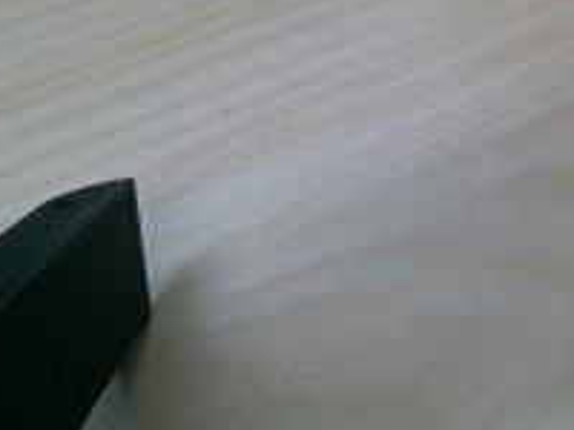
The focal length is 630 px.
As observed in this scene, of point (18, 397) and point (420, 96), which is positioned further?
point (420, 96)

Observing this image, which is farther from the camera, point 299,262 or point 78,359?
point 299,262

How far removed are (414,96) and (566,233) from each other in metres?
0.037

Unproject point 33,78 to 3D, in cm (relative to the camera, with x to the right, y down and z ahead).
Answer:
(-4.8, -2.7, 12.7)

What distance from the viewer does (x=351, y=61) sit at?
0.387 ft

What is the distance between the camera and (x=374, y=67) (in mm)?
116

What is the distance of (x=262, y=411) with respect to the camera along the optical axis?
9.6 cm

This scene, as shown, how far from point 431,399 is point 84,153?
74 mm

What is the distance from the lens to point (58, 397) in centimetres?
7.6

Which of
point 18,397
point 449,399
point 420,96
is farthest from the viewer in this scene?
point 420,96

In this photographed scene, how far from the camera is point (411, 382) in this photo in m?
0.094

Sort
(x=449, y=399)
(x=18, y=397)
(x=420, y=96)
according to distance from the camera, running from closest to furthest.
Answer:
(x=18, y=397) < (x=449, y=399) < (x=420, y=96)

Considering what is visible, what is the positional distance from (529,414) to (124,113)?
3.44 inches

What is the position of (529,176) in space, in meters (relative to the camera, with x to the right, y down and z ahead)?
(0.042, -0.007, 0.103)

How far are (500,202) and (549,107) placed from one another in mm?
22

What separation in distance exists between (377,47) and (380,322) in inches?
2.11

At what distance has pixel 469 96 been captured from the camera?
11.1cm

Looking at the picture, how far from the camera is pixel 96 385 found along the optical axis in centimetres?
8.3

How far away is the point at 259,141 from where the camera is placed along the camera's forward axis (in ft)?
0.374

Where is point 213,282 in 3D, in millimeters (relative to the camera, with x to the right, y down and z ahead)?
(-11, 11, 105)

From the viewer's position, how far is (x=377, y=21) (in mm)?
121

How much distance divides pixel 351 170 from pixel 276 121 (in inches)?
0.68
